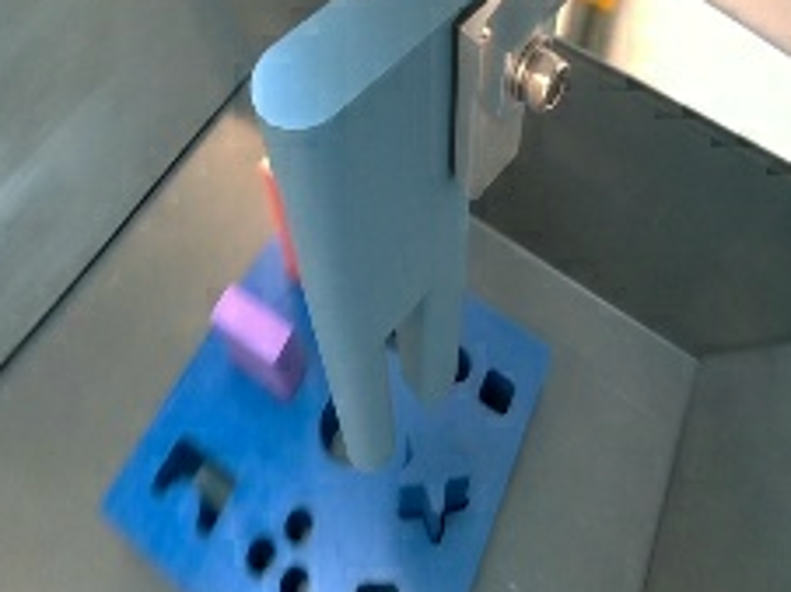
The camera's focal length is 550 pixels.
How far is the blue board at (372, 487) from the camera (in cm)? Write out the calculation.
Actual size ≈ 23.2 cm
Endpoints: (162, 413), (489, 528)
Apparent size = √((489 - 162)² + (528 - 413)²) = 347 px
Distance = focal length × actual size / apparent size = 550 × 23.2 / 347 = 36.8 cm
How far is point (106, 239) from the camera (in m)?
0.495
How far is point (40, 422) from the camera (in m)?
0.429
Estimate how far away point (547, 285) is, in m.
0.487
